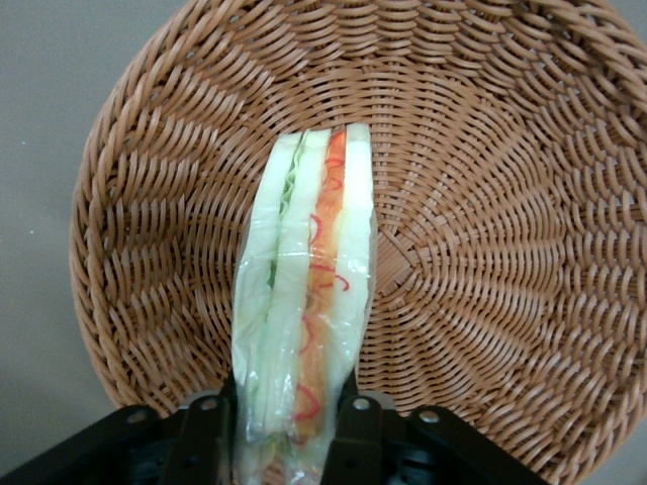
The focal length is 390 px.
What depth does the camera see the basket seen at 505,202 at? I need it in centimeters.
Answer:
21.4 cm
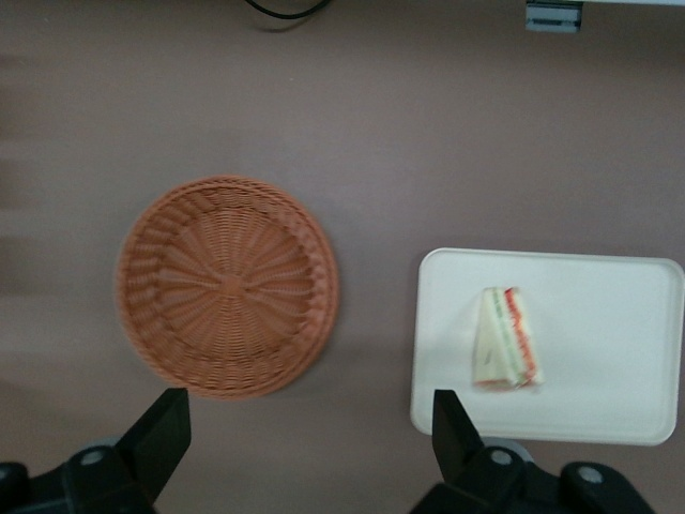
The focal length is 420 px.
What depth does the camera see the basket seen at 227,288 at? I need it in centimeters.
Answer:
57.7 cm
